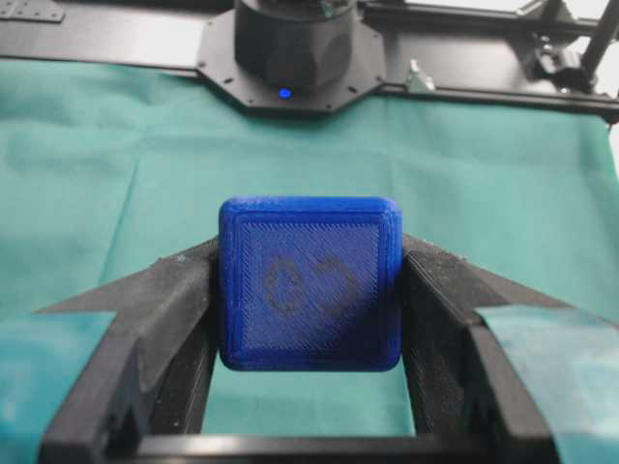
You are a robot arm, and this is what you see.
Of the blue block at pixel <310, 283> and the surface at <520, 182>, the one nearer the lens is the blue block at pixel <310, 283>.
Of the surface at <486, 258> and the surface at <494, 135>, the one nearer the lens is the surface at <486, 258>.
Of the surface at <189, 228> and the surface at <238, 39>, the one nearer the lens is the surface at <189, 228>.
